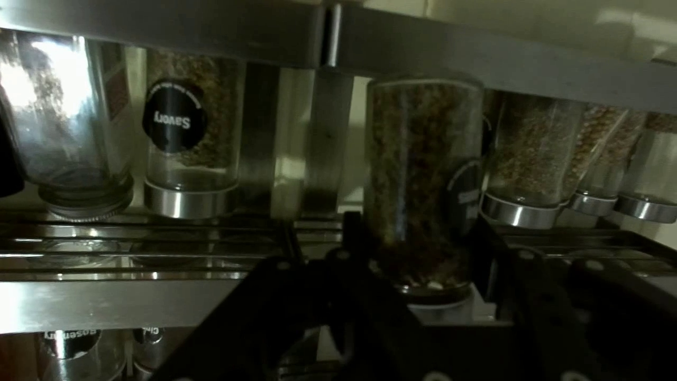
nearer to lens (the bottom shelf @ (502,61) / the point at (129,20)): the point at (129,20)
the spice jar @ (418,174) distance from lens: 14.0 cm
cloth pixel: not found
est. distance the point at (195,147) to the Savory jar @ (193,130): 0.8 cm
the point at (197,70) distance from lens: 16.7 cm
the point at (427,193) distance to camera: 14.0 cm
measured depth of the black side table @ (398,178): not in this picture
